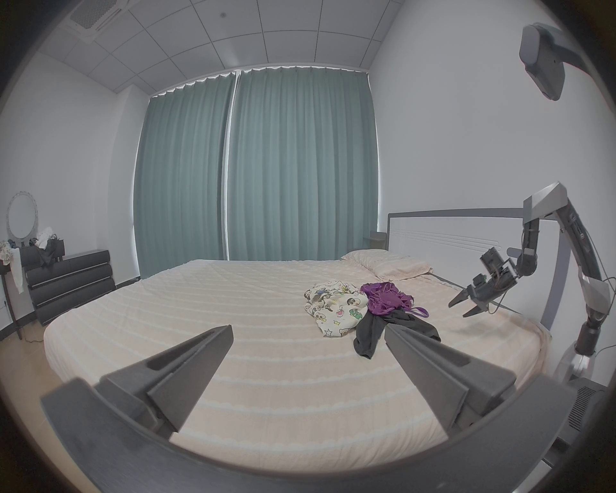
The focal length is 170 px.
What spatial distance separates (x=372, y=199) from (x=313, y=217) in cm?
74.9

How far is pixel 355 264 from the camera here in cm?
130.7

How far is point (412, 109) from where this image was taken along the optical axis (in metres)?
1.008

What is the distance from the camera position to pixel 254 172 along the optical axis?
174.4cm

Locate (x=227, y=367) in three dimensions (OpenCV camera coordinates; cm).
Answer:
(-20.7, 31.3, 34.4)

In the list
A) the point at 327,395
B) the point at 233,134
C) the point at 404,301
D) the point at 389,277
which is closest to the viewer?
the point at 327,395

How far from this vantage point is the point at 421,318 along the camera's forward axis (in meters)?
0.541

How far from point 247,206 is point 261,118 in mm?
1096

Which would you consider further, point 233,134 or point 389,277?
point 233,134

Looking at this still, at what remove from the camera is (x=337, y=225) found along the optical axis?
1.890 metres

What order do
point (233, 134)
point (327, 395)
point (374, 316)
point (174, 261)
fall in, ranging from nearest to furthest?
point (327, 395)
point (374, 316)
point (233, 134)
point (174, 261)

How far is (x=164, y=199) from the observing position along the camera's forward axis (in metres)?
1.710

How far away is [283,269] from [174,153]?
2.112 metres

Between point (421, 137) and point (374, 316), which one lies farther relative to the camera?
point (421, 137)

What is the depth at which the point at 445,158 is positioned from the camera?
0.803m

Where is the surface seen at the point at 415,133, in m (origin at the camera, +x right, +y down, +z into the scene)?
(0.881, -0.921, 1.050)

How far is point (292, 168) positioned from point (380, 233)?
122.2 cm

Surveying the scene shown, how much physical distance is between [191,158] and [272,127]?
1.075 meters

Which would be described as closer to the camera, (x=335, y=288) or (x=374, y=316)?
(x=374, y=316)

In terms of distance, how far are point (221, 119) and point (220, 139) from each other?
0.964 feet

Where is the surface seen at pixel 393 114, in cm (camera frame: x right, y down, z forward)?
(86.8, -132.8, 129.0)

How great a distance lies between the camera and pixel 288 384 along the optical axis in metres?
0.315

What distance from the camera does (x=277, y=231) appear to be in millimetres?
1854
